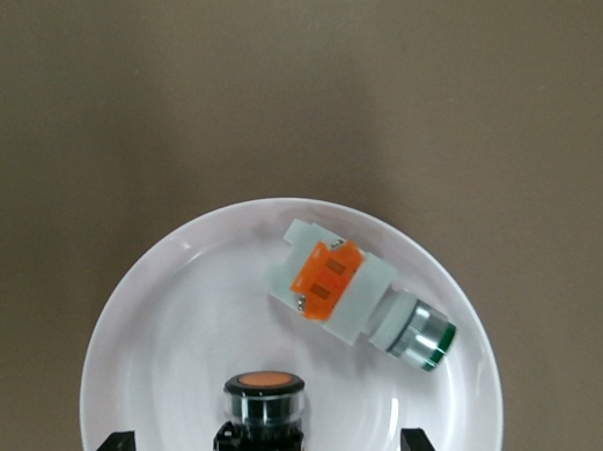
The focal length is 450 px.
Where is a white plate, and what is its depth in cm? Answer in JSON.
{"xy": [191, 319], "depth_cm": 21.3}
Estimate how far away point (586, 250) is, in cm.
20.1
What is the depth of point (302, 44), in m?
0.218
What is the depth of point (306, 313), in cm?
18.4
